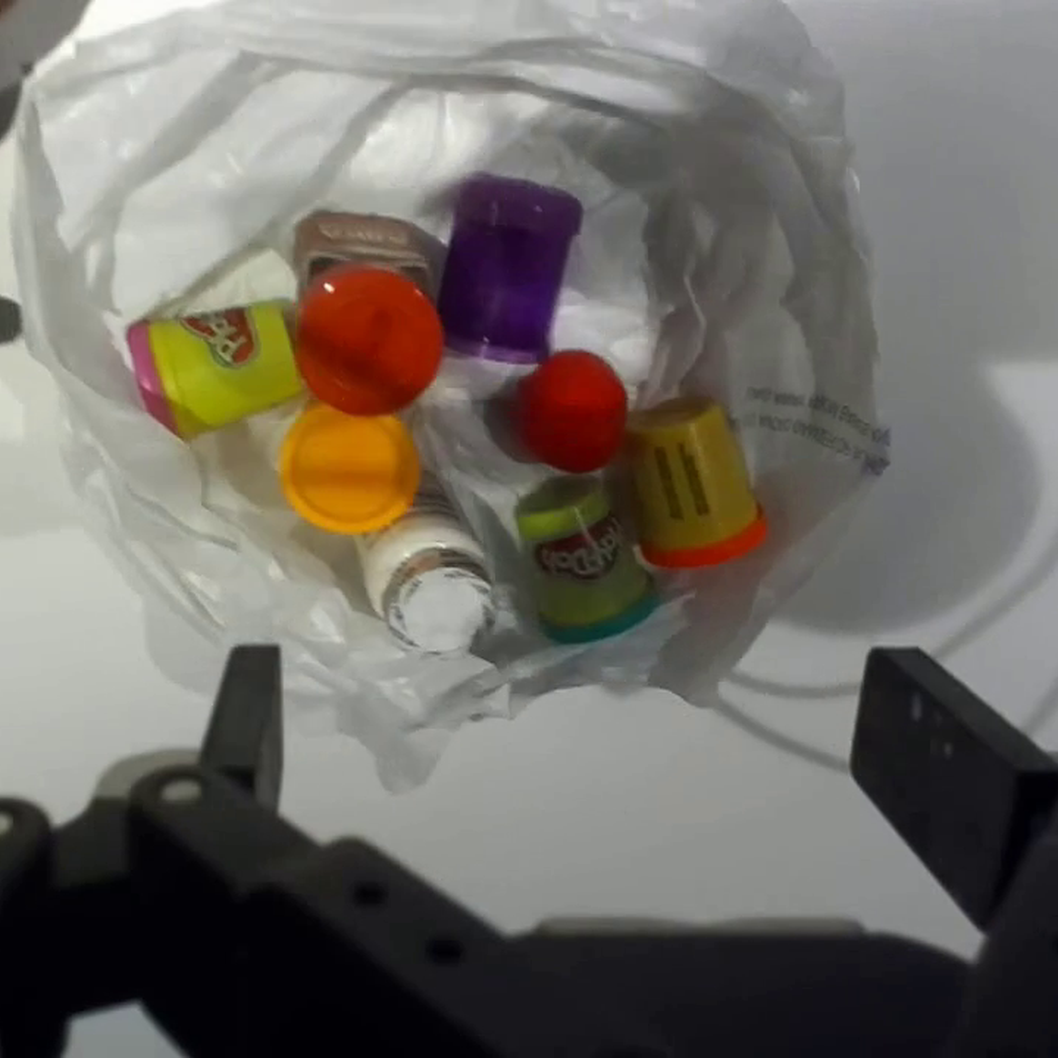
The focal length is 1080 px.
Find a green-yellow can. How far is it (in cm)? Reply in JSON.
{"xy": [597, 600], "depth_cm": 43.1}
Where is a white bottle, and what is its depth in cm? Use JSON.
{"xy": [420, 560], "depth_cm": 37.8}
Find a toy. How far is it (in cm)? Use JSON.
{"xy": [572, 394], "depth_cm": 40.3}
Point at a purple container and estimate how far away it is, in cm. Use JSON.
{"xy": [519, 218], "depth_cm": 37.4}
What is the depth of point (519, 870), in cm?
55.1
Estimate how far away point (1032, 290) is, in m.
0.431
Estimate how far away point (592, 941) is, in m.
0.094
